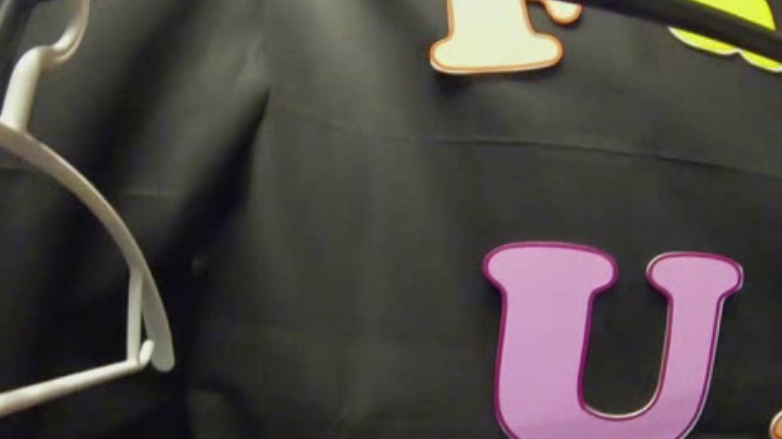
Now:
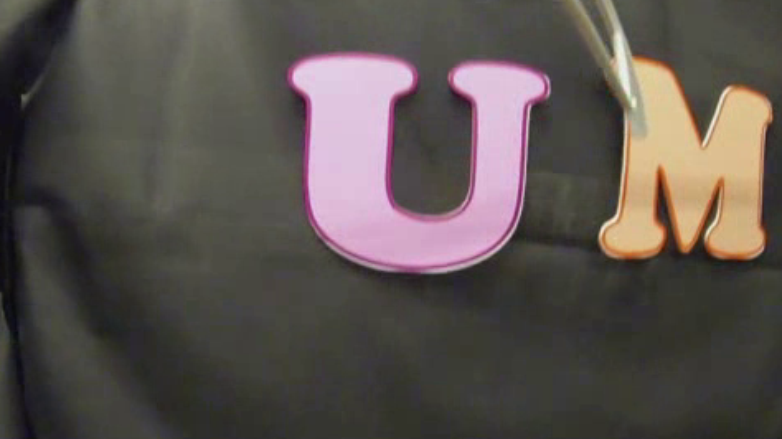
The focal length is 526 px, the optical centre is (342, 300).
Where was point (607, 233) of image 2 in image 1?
[778, 422]
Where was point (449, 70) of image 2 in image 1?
[648, 261]
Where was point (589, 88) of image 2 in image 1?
[778, 274]
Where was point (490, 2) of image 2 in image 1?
[687, 176]
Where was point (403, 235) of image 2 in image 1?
[588, 433]
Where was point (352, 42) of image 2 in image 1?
[548, 224]
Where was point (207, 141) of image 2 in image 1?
[402, 334]
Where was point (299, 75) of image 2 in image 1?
[495, 265]
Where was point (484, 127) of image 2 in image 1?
[678, 325]
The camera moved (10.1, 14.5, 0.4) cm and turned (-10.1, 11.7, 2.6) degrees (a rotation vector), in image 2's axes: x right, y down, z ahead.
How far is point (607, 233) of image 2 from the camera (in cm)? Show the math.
Same point in image 1: (778, 422)
Lens distortion: too large to triangulate
Estimated depth ~ 58.1 cm
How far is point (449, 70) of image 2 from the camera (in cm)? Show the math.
Same point in image 1: (648, 261)
Lens distortion: too large to triangulate
Estimated depth ~ 56.1 cm
